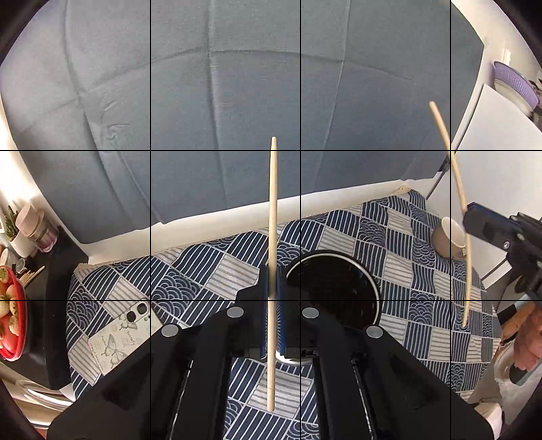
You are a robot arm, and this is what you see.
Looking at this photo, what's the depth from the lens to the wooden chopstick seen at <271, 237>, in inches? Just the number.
5.1
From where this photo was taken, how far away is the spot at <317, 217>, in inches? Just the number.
17.8
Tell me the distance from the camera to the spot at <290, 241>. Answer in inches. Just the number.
15.8
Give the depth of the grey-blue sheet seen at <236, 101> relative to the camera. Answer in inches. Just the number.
10.3
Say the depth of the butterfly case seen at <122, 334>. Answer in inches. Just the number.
9.4
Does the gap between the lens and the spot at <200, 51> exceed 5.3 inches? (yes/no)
Yes
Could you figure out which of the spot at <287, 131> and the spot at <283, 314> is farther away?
spot at <287, 131>
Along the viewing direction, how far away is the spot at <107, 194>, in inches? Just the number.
11.5
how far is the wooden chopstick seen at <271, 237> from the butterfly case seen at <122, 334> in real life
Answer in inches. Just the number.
12.6
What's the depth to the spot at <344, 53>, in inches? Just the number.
9.3
